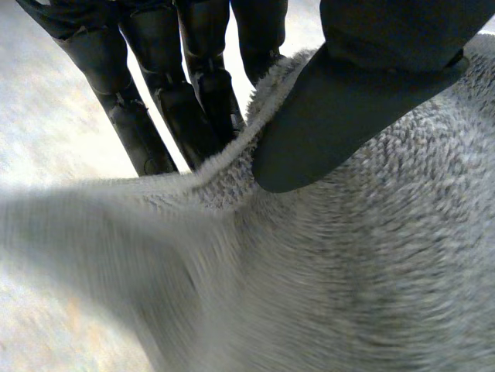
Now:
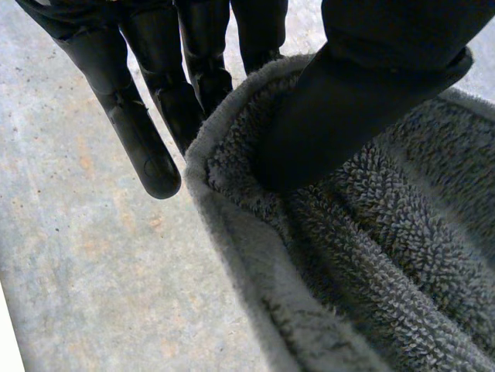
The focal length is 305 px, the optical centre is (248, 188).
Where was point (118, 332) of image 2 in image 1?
out of view
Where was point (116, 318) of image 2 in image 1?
out of view
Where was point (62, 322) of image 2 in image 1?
out of view
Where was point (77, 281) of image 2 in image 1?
out of view
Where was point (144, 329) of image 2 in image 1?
out of view
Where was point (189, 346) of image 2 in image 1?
out of view
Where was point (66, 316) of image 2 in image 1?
out of view
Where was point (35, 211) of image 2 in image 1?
out of view
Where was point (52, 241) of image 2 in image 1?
out of view
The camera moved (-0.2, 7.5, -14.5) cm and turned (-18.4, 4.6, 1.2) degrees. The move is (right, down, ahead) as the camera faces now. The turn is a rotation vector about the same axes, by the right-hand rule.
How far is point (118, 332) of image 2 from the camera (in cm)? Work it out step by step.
Same point in image 1: out of view, so can't triangulate
Depth ~ 62.5 cm
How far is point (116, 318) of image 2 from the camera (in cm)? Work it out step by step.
Same point in image 1: out of view, so can't triangulate
Depth ~ 62.9 cm
